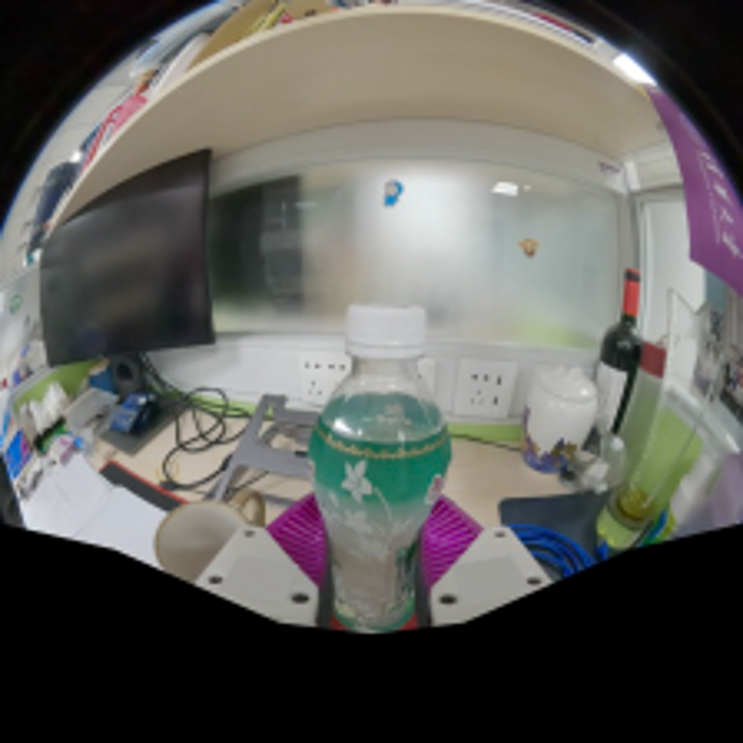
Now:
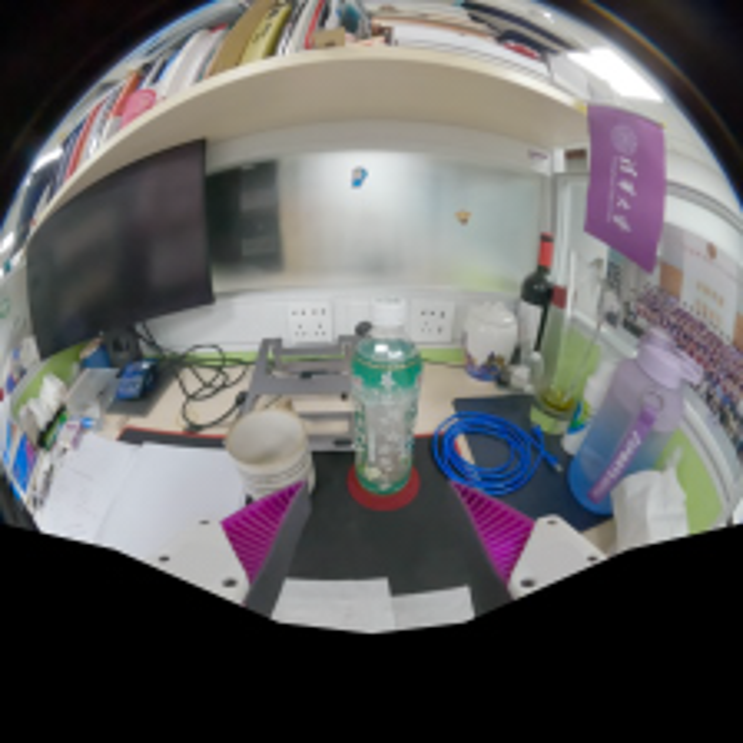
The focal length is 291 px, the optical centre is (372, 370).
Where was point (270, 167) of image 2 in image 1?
[292, 184]
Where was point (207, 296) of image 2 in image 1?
[205, 336]
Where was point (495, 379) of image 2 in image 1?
[560, 471]
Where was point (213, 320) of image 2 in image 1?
[218, 361]
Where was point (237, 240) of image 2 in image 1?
[248, 270]
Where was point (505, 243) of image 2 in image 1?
[582, 286]
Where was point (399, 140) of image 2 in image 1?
[442, 146]
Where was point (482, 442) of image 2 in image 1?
hidden
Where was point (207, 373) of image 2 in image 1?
[207, 420]
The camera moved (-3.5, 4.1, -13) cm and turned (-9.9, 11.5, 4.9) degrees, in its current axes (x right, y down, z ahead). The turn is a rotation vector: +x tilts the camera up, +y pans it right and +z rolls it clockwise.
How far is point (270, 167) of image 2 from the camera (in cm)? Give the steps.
Same point in image 1: (292, 184)
Lens distortion: too large to triangulate
Depth: about 39.9 cm
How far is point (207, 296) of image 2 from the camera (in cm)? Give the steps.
Same point in image 1: (205, 336)
Lens distortion: too large to triangulate
Depth: about 45.3 cm
